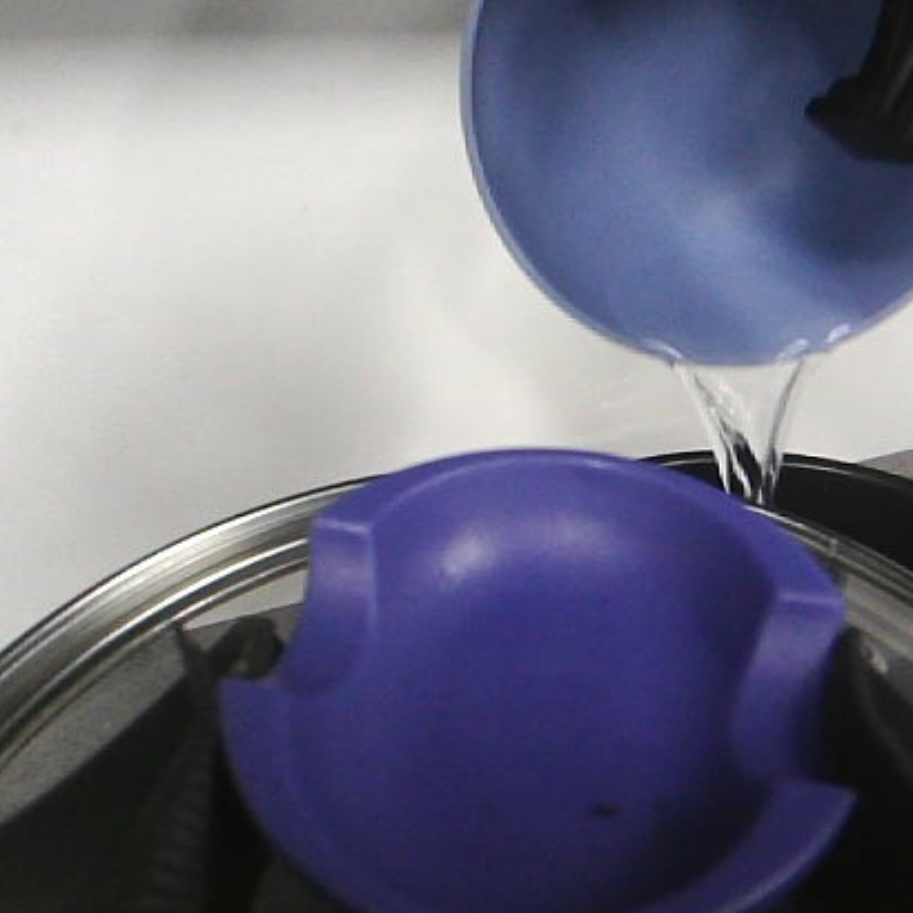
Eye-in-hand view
The straight-line distance between the gripper tips and the purple knob at pixel (540, 707) is 6 mm.
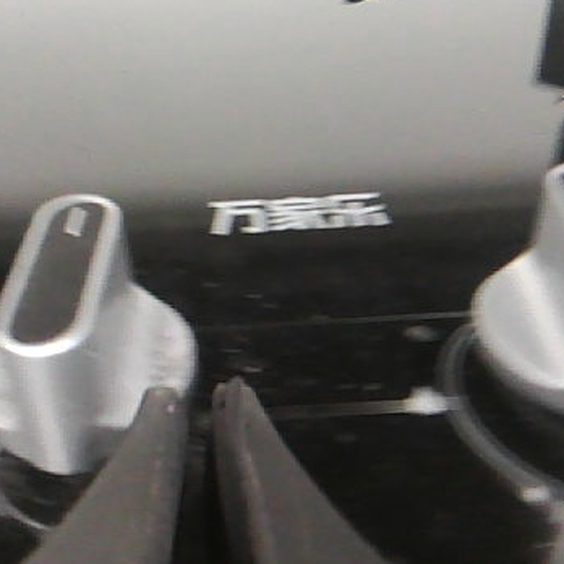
The straight-line distance between the gripper tips and the silver knob at pixel (70, 331) is 27 mm.
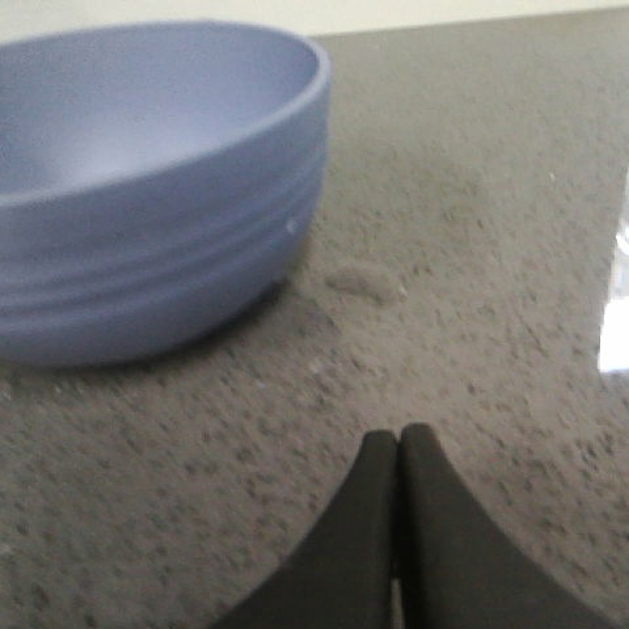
The straight-line distance between the gripper tips and the periwinkle-blue bowl at pixel (136, 184) is 82 mm.
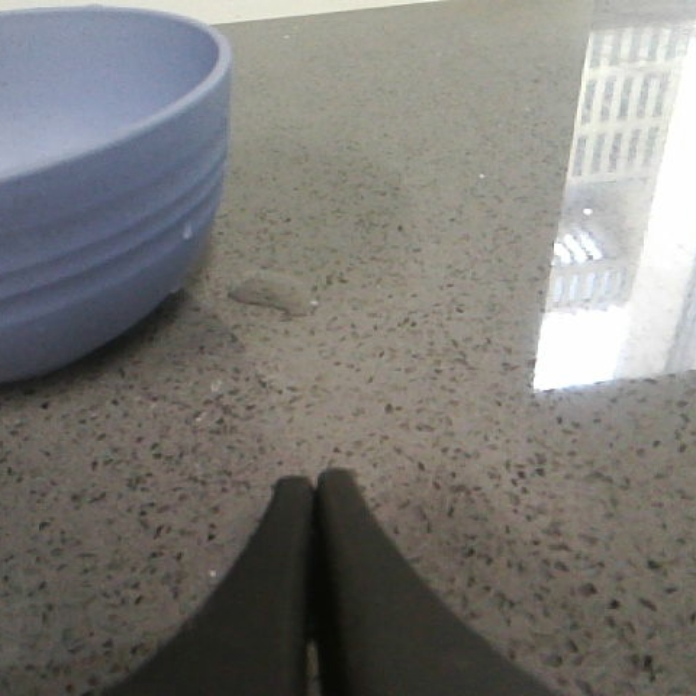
The straight-line distance between the gripper tips and the bowl at pixel (25, 189) is 84 mm.
